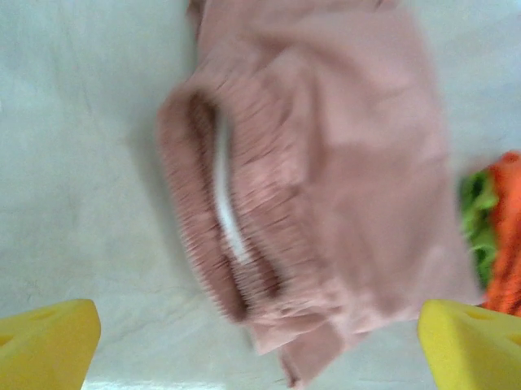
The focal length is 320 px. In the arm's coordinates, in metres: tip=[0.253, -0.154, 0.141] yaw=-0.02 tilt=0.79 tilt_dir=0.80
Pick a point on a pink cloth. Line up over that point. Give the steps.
Pink cloth: pixel (322, 85)
Going straight down, the gripper lands at: (141, 268)
Error right in the picture ~ 0.099 m
Error up in the picture ~ 0.119 m
Picture right, in the arm's axes = (cos(yaw), sin(yaw)) = (cos(-0.02), sin(-0.02)) = (1.000, -0.020)
Picture up, in the arm's axes = (-sin(yaw), cos(yaw)) = (0.020, 1.000)
Move = error right * picture right + error up * picture up = 0.099 * (1.000, -0.020) + 0.119 * (0.020, 1.000) = (0.101, 0.117) m
Target = tip + move = (0.253, -0.154) + (0.101, 0.117) = (0.354, -0.037) m
Length of the move = sqrt(0.101**2 + 0.117**2) = 0.155 m
Lined up before moving (within 0.02 m)? 0.155 >= 0.02, so no
